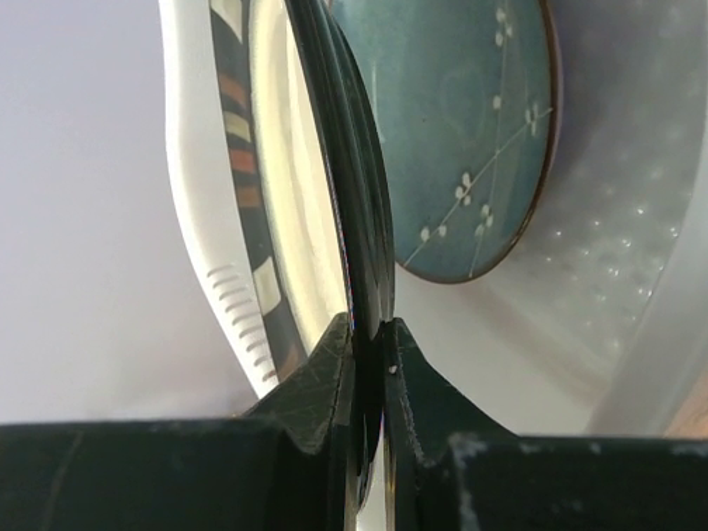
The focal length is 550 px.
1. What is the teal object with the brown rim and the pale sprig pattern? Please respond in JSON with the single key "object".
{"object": "plate"}
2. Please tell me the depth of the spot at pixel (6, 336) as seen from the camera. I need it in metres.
Roughly 0.580m.
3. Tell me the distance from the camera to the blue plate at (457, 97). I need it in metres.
Roughly 0.294m.
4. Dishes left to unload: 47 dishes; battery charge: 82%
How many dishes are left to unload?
There are 47 dishes left to unload.
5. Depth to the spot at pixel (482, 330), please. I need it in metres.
Roughly 0.320m.
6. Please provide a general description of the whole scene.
The dark jaws of a gripper extend into view from the edge of the image and close around a dark, thin-edged item. Beyond them, a blue-green dish with a floral design and a cream dish with a patterned band rest in a white plastic container with a bumpy interior surface. A plain, pale surface is visible outside the container.
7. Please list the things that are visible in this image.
The image shows a dark gripper, a dark thin-edged item between its jaws, a blue-green plate with a sprig pattern, a cream dish with a patterned band, and a white plastic container.
